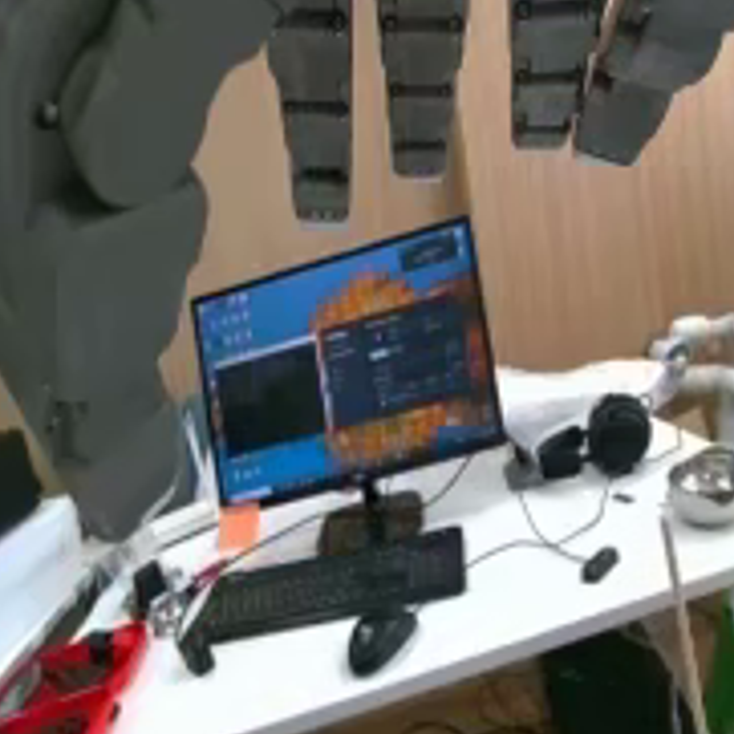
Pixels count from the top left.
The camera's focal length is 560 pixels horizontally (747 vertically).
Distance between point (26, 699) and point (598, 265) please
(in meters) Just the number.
2.41
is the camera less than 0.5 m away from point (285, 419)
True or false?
False.
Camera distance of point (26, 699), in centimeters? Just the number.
84
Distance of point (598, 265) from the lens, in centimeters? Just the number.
252
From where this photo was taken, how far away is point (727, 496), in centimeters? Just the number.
75
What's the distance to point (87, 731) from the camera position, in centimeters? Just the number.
71
